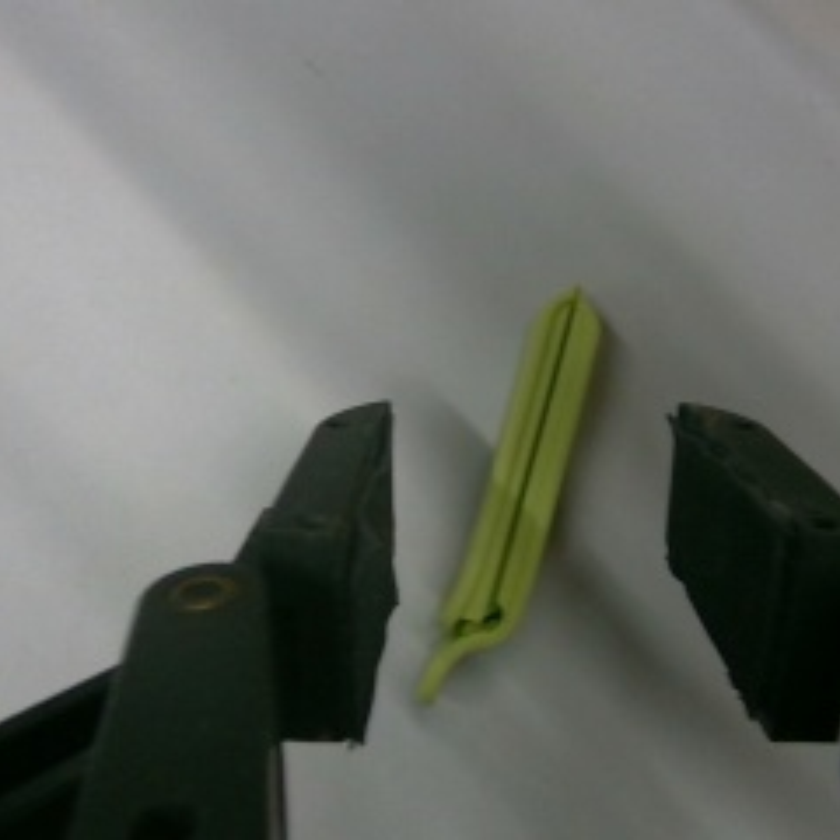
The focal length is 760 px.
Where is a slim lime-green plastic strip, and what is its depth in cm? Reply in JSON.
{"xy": [533, 470], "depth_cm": 11.5}
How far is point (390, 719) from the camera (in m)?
0.121
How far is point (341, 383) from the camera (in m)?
0.127
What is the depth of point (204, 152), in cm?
13.2
